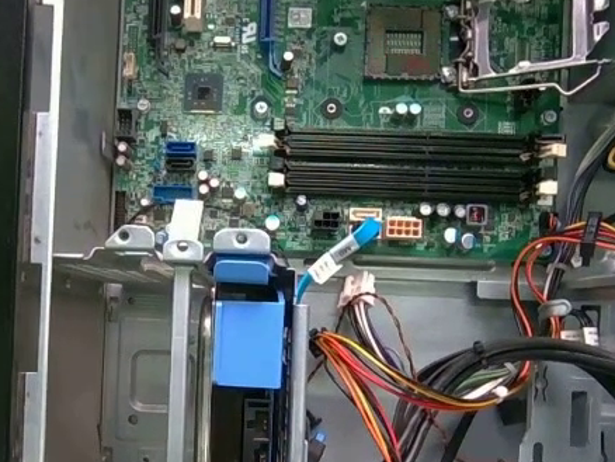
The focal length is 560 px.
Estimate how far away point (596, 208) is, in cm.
31.2
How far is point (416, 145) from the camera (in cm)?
30.2
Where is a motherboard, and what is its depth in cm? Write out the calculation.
Position in the image: (291, 100)
Opposite edges: (118, 111), (558, 114)
Apparent size = √((558 - 118)² + (114 - 111)²) = 440 px
Physical size ≈ 24.2 cm
Depth = focal length · physical size / apparent size = 560 · 24.2 / 440 = 30.8 cm
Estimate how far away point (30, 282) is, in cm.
16.3
